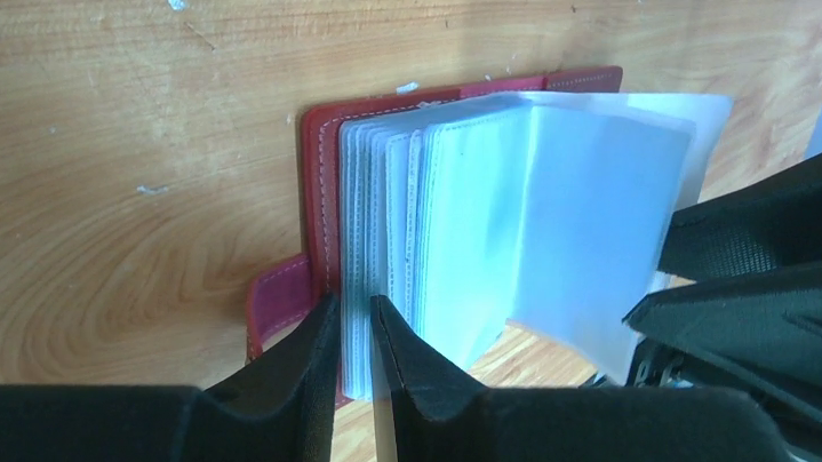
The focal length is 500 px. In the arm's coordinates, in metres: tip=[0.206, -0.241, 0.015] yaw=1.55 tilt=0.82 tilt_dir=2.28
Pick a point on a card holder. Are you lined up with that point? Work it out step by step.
Card holder: pixel (286, 289)
Going straight down, the gripper lands at: (351, 301)
Gap right in the image ≈ -0.018 m
Gap up in the image ≈ 0.007 m
Image right, in the arm's axes = (cos(yaw), sin(yaw)) = (cos(1.55), sin(1.55)) = (0.021, 1.000)
Image up, in the arm's axes = (-sin(yaw), cos(yaw)) = (-1.000, 0.021)
Move = gap right × image right + gap up × image up = -0.018 × (0.021, 1.000) + 0.007 × (-1.000, 0.021) = (-0.007, -0.018) m
Goal = tip + move = (0.206, -0.241) + (-0.007, -0.018) = (0.199, -0.259) m
Length of the move = √((-0.007)² + (-0.018)²) = 0.019 m
Lined up (within 0.02 m)? 0.019 < 0.02, so yes
